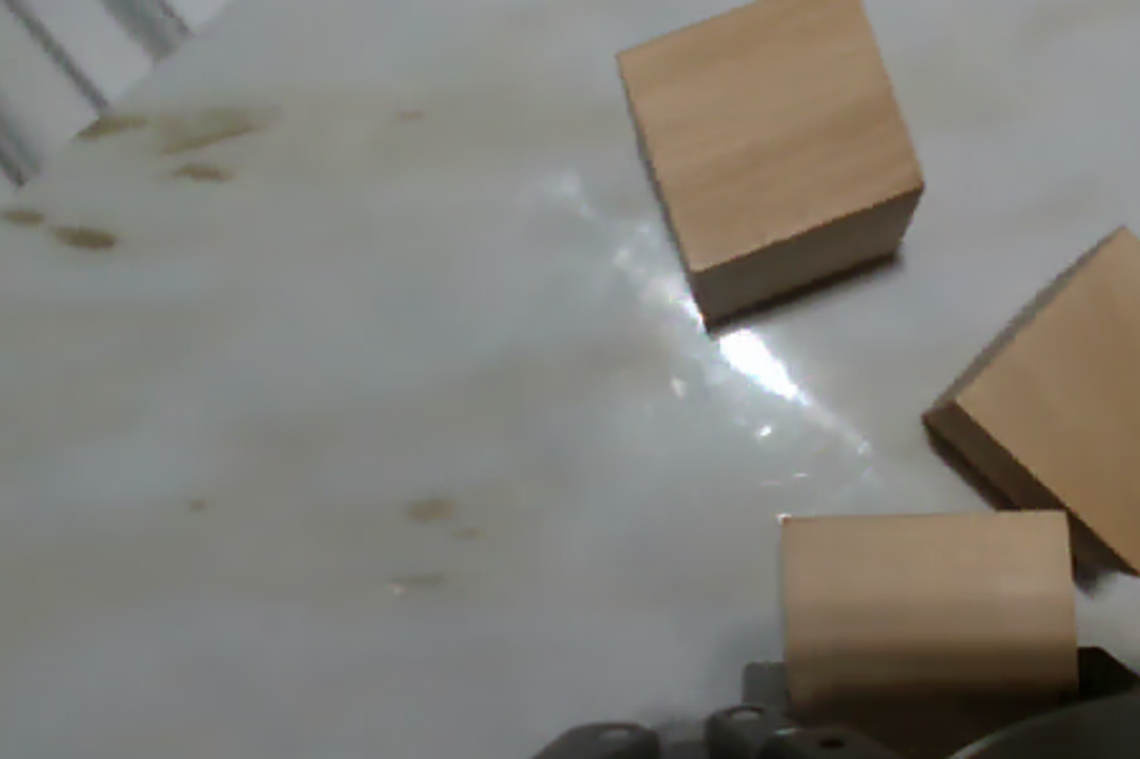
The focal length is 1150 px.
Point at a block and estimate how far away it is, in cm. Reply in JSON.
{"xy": [757, 87], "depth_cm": 23.1}
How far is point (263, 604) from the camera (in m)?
0.273
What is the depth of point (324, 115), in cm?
28.4
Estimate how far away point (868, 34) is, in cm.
23.2
